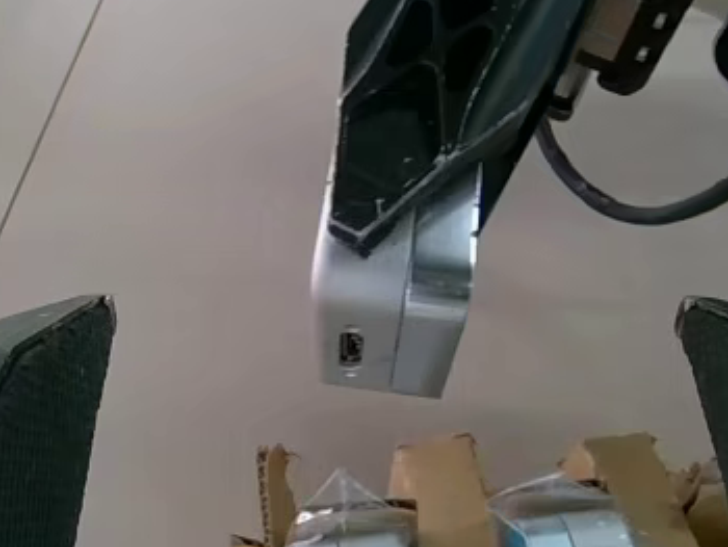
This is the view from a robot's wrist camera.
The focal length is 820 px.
Between the spot at pixel x=456, y=306 and the spot at pixel x=13, y=429, the one that lies farther from the camera is the spot at pixel x=456, y=306.
Looking through the camera, the spot at pixel x=448, y=46 is about 4.7 inches away.
Of the two, the spot at pixel x=315, y=504 and the spot at pixel x=367, y=315, the one nearest the camera is the spot at pixel x=367, y=315.
The actual distance between the spot at pixel x=448, y=473 and the spot at pixel x=163, y=96 is close to 8.6 inches.
The 3D distance between the spot at pixel x=367, y=315 and the spot at pixel x=13, y=429 comes to 2.2 inches.
Between the spot at pixel x=448, y=473 and the spot at pixel x=163, y=96, the object deeper in the scene is the spot at pixel x=163, y=96.
distance from the spot at pixel x=448, y=46 to the spot at pixel x=315, y=504 is roughly 4.4 inches
